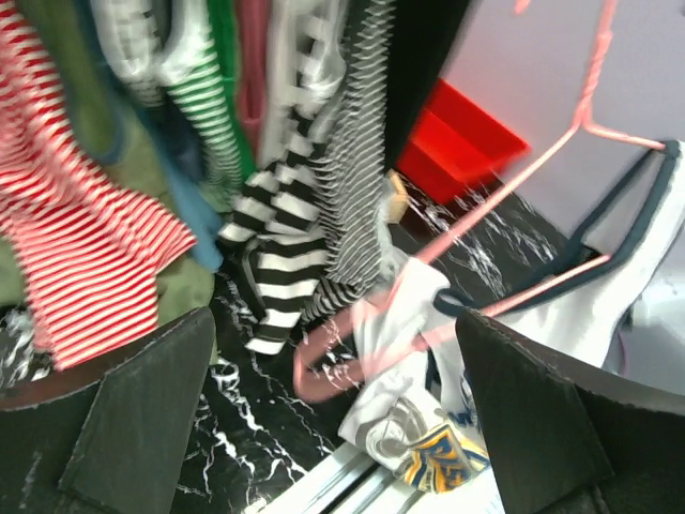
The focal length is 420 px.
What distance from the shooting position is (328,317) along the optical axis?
0.549 metres

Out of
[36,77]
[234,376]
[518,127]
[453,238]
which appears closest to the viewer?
[36,77]

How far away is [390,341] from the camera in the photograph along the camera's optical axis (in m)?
0.499

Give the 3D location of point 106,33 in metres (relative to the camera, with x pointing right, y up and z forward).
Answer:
(-0.191, 0.182, 0.331)

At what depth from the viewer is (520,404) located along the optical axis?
97 millimetres

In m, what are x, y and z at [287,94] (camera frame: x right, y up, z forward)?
(-0.058, 0.169, 0.423)

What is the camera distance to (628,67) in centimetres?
71.2

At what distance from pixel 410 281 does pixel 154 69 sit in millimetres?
367

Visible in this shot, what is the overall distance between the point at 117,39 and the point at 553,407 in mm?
397

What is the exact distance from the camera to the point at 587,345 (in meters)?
0.347

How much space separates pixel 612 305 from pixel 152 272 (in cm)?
42.4

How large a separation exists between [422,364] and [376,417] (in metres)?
0.075

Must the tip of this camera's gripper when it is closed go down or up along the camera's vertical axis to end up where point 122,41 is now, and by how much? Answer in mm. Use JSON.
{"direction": "up", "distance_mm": 198}

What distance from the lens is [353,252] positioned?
48.2 centimetres

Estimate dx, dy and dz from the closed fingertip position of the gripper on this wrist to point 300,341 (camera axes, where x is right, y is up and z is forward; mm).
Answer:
(-52, -80, 367)

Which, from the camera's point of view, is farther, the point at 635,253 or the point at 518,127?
the point at 518,127

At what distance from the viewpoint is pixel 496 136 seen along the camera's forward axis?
919 millimetres

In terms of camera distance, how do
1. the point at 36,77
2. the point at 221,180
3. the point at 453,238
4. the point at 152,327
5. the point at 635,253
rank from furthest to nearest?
1. the point at 453,238
2. the point at 221,180
3. the point at 152,327
4. the point at 36,77
5. the point at 635,253

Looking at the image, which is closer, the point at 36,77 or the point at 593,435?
the point at 593,435

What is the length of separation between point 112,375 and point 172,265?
1.296 feet

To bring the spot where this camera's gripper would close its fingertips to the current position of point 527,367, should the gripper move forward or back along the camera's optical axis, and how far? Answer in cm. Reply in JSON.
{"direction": "back", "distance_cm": 5.6}

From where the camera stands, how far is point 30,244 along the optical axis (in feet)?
1.360

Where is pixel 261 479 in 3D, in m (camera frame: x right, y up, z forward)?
(-0.081, -0.214, 0.406)

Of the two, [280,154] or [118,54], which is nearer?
[118,54]

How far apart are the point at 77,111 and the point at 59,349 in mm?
225

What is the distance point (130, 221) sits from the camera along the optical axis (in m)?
0.418

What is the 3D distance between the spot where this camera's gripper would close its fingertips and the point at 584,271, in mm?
272
